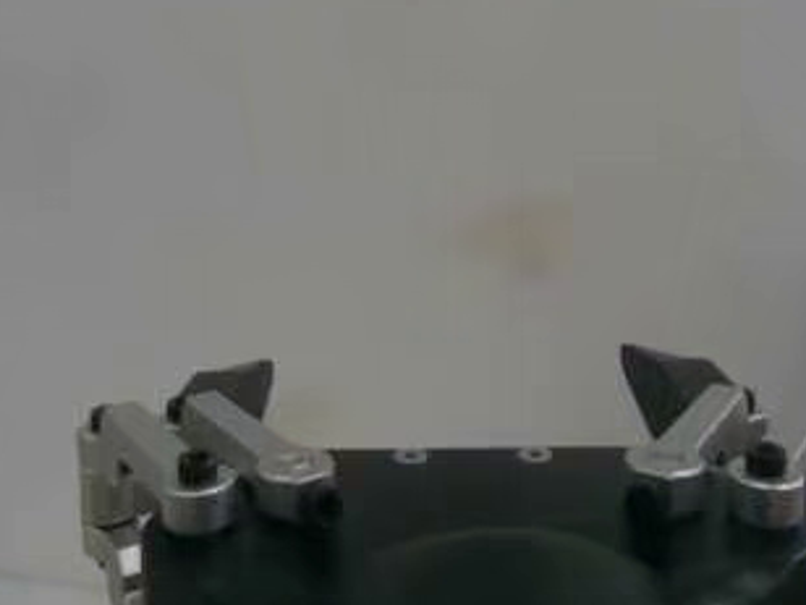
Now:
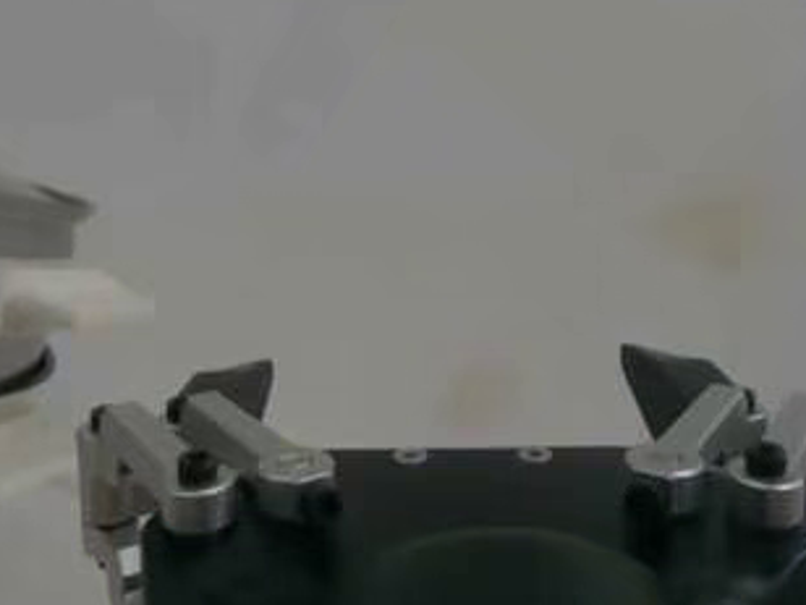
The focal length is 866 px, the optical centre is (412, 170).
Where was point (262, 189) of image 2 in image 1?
[58, 227]
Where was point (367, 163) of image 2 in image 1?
[167, 194]
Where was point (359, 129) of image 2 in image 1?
[157, 160]
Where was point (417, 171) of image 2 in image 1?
[218, 199]
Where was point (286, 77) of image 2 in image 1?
[78, 110]
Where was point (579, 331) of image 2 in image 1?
[391, 348]
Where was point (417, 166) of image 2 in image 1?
[218, 194]
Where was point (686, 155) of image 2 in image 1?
[487, 168]
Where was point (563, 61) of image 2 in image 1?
[361, 81]
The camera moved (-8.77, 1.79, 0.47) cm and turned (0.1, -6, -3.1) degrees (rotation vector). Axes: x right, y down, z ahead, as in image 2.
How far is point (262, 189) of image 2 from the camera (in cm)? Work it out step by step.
Match in image 1: (58, 227)
Lens distortion: small
With the camera's turn undone = (58, 227) rotated by (-0.1, 6, 3.1) degrees = (157, 210)
Parallax in x = 157 - 262 = -105 px
Pixels from centre = 157 - 412 = -255 px
Depth = (focal length * move right - pixels from centre * move ahead) / parallax = (866 * (-8.77) - (-255) * 0.47) / (-105) = (-7594.82 - (-119.85)) / (-105) = -7474.97 / (-105) = 71.2 cm
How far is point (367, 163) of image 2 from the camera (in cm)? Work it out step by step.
Match in image 1: (167, 194)
Lens distortion: small
With the camera's turn undone = (167, 194) rotated by (-0.1, 6, 3.1) degrees = (261, 184)
Parallax in x = 261 - 367 = -106 px
Pixels from centre = 261 - 412 = -151 px
Depth = (focal length * move right - pixels from centre * move ahead) / parallax = (866 * (-8.77) - (-151) * 0.47) / (-106) = (-7594.82 - (-70.97)) / (-106) = -7523.85 / (-106) = 71.0 cm
